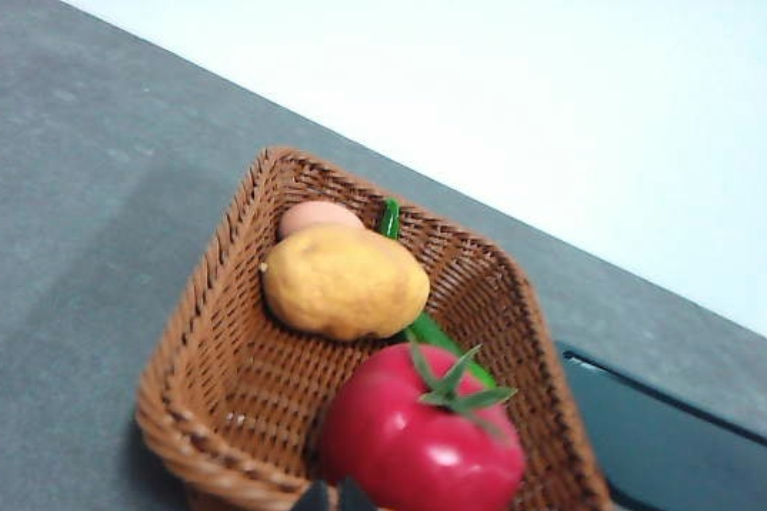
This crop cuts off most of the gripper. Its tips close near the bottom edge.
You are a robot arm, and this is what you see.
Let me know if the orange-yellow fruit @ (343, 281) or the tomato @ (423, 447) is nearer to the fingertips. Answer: The tomato.
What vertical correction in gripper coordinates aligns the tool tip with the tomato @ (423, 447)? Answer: Down by 0.046 m.
